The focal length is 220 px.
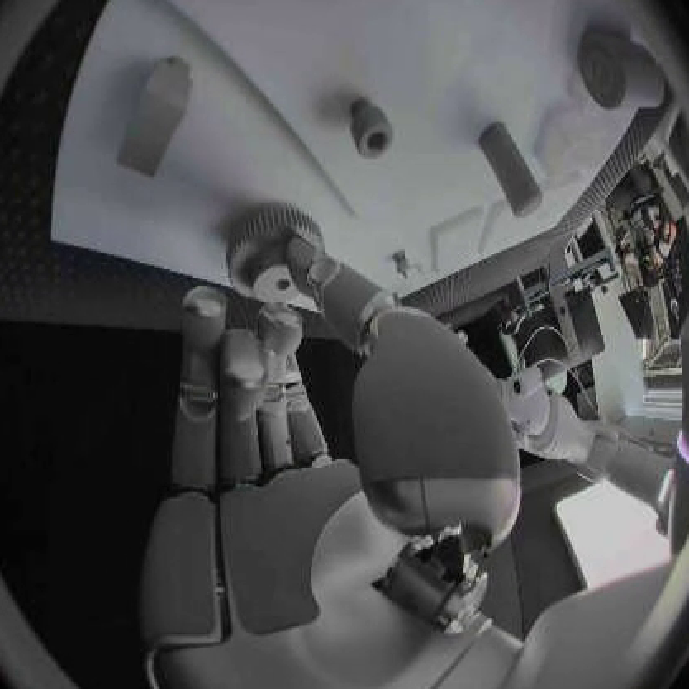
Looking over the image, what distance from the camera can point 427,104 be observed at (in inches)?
2.47

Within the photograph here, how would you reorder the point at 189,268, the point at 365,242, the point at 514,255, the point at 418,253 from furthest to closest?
the point at 514,255 > the point at 418,253 > the point at 365,242 > the point at 189,268

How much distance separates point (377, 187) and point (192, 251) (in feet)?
0.36

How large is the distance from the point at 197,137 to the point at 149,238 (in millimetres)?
60

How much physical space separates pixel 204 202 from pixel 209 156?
2.4 centimetres

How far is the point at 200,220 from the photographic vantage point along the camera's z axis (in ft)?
0.31

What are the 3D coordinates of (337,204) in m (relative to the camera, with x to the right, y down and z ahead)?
(-0.003, -0.066, 0.121)

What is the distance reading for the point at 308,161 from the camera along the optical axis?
0.09 metres

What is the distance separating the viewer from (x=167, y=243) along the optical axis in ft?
0.31

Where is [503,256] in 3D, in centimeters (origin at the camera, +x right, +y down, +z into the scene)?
(28.2, -12.1, 32.7)

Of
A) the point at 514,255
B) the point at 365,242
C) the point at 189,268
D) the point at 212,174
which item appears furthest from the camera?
the point at 514,255

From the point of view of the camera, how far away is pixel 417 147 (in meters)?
0.08

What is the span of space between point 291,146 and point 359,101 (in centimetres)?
3.4

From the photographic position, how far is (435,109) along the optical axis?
0.07 m

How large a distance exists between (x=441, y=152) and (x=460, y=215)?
0.09m

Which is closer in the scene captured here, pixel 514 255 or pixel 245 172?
pixel 245 172

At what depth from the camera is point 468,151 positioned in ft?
0.29

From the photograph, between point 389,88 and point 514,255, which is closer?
point 389,88

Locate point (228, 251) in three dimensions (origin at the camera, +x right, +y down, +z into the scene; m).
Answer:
(-0.066, -0.043, 0.113)

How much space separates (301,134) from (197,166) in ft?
0.15

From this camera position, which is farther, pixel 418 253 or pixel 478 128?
pixel 418 253

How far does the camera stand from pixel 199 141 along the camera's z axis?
0.06m

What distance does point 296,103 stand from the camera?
0.173 feet
